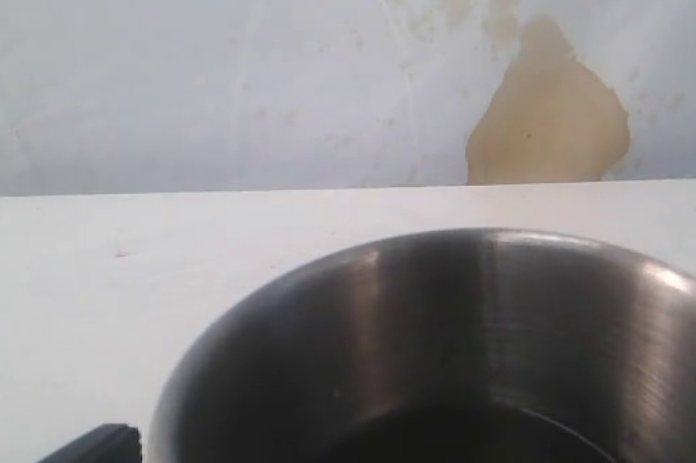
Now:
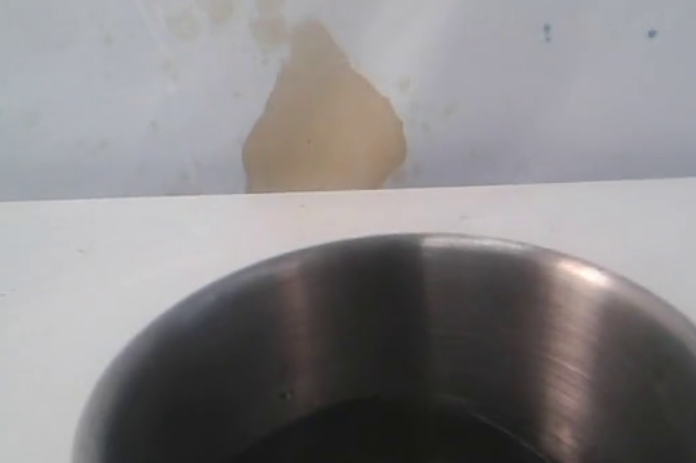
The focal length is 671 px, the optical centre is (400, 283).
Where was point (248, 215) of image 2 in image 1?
[471, 204]
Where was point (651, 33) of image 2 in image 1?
out of view
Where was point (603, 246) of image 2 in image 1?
out of view
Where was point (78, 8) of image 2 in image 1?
[334, 18]
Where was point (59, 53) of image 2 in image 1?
[315, 59]
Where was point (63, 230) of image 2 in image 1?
[313, 214]
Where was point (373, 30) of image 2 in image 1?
[605, 23]
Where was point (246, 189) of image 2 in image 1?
[467, 181]
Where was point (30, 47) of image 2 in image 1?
[292, 54]
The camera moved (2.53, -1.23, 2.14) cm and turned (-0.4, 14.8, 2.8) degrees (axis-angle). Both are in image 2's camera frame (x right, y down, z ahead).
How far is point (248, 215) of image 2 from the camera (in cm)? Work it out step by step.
Same point in image 1: (471, 204)
Lens distortion: small
With the camera's turn undone = (471, 204) rotated by (0.4, -14.8, -2.8) degrees = (293, 200)
Parallax in x = 293 - 248 = 45 px
Pixels from centre = 293 - 400 = -107 px
Depth = (focal length * move right - pixels from centre * move ahead) / parallax = (671 * 2.53 - (-107) * 2.14) / 45 = (1697.63 - (-228.98)) / 45 = 1926.61 / 45 = 42.8 cm
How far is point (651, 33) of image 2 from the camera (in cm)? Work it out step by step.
Same point in image 1: out of view, so can't triangulate
Estimated depth ≈ 46.1 cm
